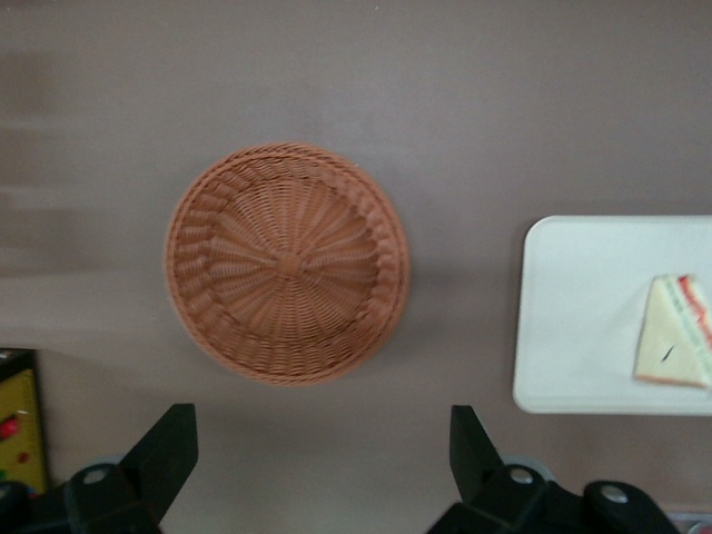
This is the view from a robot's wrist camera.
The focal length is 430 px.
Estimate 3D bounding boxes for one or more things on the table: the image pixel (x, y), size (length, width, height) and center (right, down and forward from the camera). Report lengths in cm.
1. round wicker basket: [287, 264]; [28.1, 28.1, 5.8]; [-8.3, -0.1, 53.7] cm

